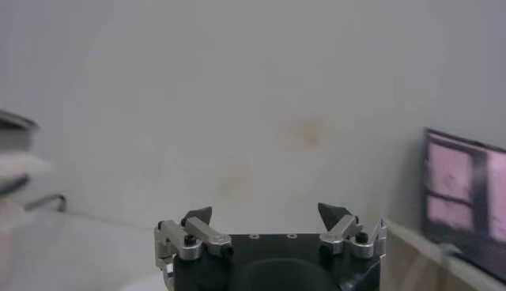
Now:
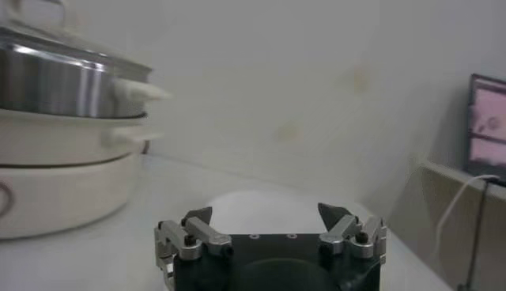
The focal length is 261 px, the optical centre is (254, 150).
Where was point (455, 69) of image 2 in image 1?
[409, 123]
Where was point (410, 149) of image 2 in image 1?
[368, 205]
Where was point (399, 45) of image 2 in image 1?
[352, 97]
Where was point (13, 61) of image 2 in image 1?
out of view
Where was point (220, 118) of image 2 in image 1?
[155, 172]
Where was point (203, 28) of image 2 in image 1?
[138, 72]
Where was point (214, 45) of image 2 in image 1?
[149, 91]
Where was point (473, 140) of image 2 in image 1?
[431, 199]
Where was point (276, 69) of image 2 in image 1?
[219, 119]
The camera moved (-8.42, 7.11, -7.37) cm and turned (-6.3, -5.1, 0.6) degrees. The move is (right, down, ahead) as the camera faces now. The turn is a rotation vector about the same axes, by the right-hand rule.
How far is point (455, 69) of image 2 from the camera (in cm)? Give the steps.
Same point in image 1: (409, 123)
Lens distortion: small
Without the rotation = (409, 123) rotated by (6.3, 5.1, -0.6) degrees = (445, 89)
Disparity in y = 89 - 69 = 20 px
Pixels from centre = 89 - 150 = -61 px
Depth = (focal length * move down - pixels from centre * move ahead) / disparity = (261 * 7.11 - (-61) * (-7.37)) / 20 = (1855.71 - 449.57) / 20 = 1406.14 / 20 = 70.3 cm
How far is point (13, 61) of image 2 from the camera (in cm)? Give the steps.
Same point in image 1: out of view, so can't triangulate
Depth by eye ≈ 24.2 cm
